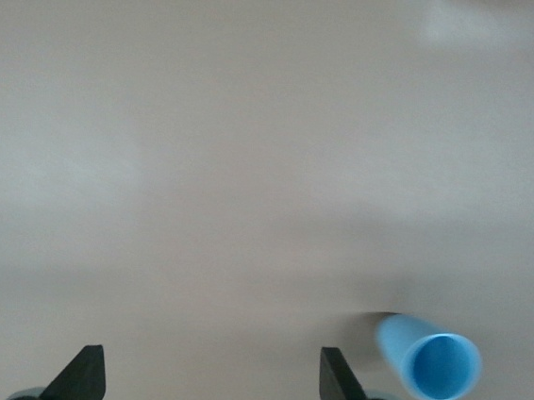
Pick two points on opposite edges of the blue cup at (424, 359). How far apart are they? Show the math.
True size ≈ 7.7 cm
Endpoints: (411, 393), (438, 327)
Size in the image = √((438 − 411)² + (393 − 327)²) = 71 px
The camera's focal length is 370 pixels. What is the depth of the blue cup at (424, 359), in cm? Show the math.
Depth = focal length × true size ÷ size in the image = 370 × 7.7 ÷ 71 = 40.1 cm
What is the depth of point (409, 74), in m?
0.449
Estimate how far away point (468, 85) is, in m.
0.450
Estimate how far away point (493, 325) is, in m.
0.481
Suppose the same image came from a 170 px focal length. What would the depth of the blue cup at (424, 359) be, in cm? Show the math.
Depth = focal length × true size ÷ size in the image = 170 × 7.7 ÷ 71 = 18.4 cm
